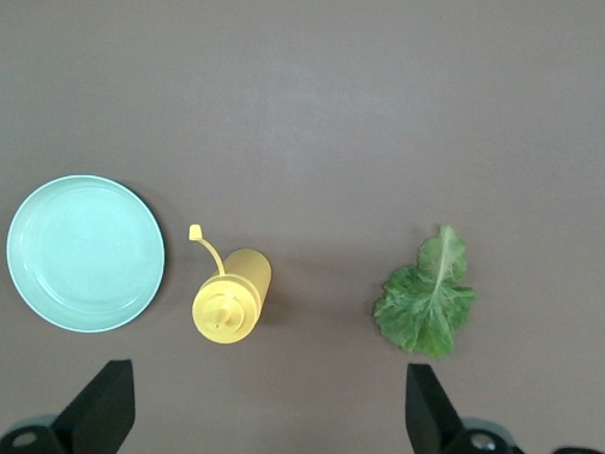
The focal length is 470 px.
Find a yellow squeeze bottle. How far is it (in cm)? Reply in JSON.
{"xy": [228, 300], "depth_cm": 42.5}
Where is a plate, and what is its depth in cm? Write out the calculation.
Location: (84, 243)
Edges: (85, 175), (85, 332)
Size in the image = 332 − 175 = 157 px
Actual size ≈ 19.8 cm
Distance from the camera = focal length × actual size ÷ size in the image = 470 × 19.8 ÷ 157 = 59.3 cm
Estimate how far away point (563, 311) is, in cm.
59.5
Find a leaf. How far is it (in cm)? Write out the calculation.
Location: (424, 305)
Edges: (402, 347), (457, 236)
Size in the image = √((457 − 402)² + (347 − 236)²) = 124 px
Actual size ≈ 15.7 cm
Distance from the camera = focal length × actual size ÷ size in the image = 470 × 15.7 ÷ 124 = 59.5 cm
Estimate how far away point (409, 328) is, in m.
0.590
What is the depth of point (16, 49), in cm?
57.9
